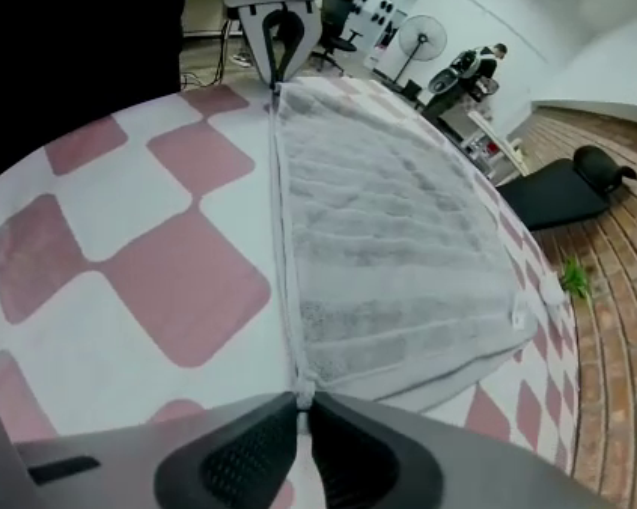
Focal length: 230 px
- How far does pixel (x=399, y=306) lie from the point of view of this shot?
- Pixel (x=399, y=306) appears at a camera distance of 15.9 cm.
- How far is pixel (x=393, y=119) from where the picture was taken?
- Pixel (x=393, y=119) is at a depth of 39.1 cm.
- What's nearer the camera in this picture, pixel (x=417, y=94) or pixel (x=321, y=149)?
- In this photo, of pixel (x=417, y=94) and pixel (x=321, y=149), the one closer to the camera is pixel (x=321, y=149).
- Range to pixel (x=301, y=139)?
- Pixel (x=301, y=139) lies at roughly 22.5 cm from the camera.
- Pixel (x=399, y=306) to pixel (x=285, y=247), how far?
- Pixel (x=399, y=306) and pixel (x=285, y=247) sit about 9.3 cm from each other.
